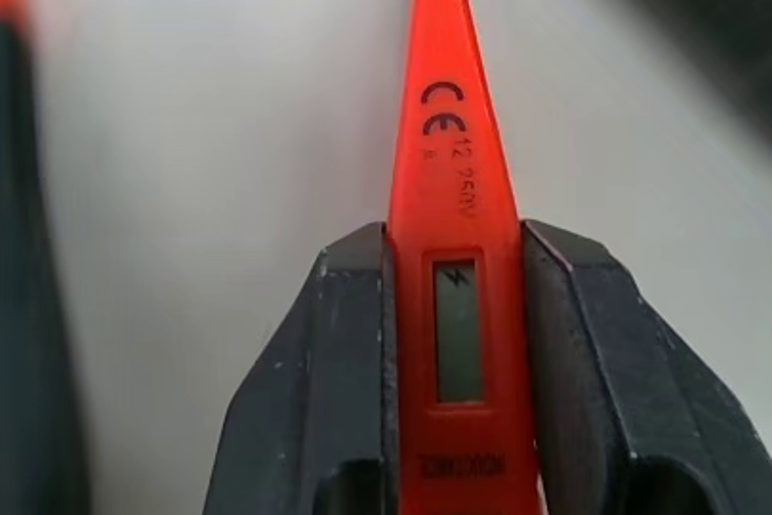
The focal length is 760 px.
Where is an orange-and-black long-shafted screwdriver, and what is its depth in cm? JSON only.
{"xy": [471, 504], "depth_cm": 8.1}
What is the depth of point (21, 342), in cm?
9.1
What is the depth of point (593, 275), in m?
0.078
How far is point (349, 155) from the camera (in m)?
0.111
